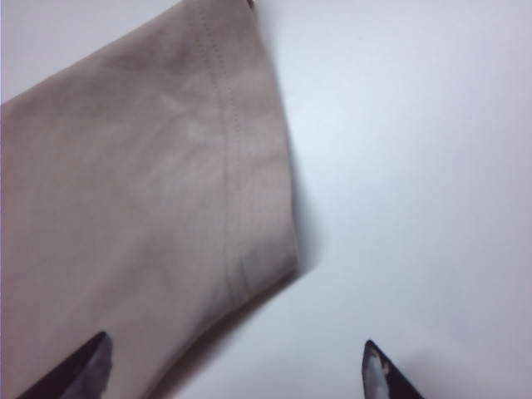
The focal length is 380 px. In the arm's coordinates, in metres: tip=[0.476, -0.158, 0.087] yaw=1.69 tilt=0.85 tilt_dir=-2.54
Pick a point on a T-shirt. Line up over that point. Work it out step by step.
T-shirt: at (125, 183)
Going straight down, the gripper lands at: (304, 323)
Error right in the image ≈ -0.089 m
Error up in the image ≈ 0.056 m
Image right, in the arm's axes = (cos(yaw), sin(yaw)) = (cos(1.69), sin(1.69)) = (-0.119, 0.993)
Image up, in the arm's axes = (-sin(yaw), cos(yaw)) = (-0.993, -0.119)
Move = error right × image right + error up × image up = -0.089 × (-0.119, 0.993) + 0.056 × (-0.993, -0.119) = (-0.045, -0.095) m
New position = tip + move = (0.476, -0.158) + (-0.045, -0.095) = (0.431, -0.253) m
Distance to move = √((-0.045)² + (-0.095)²) = 0.105 m
Lined up before the move (within 0.02 m)? 0.105 ≥ 0.02, so no
